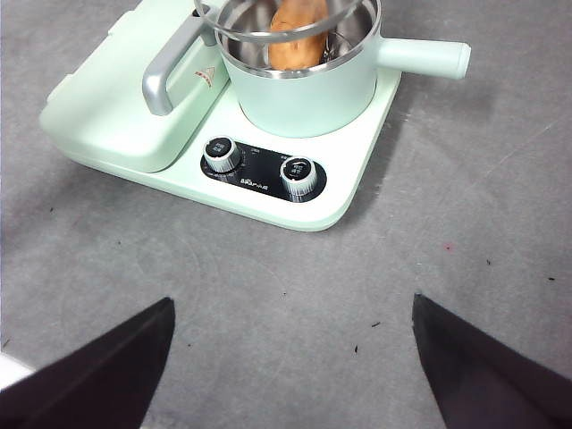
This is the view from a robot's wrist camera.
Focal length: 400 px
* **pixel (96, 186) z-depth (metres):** 0.50
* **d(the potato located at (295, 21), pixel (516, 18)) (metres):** 0.35
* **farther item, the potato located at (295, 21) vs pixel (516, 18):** pixel (516, 18)
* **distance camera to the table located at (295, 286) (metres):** 0.39
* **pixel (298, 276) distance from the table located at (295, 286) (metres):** 0.01
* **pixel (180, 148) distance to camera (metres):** 0.42
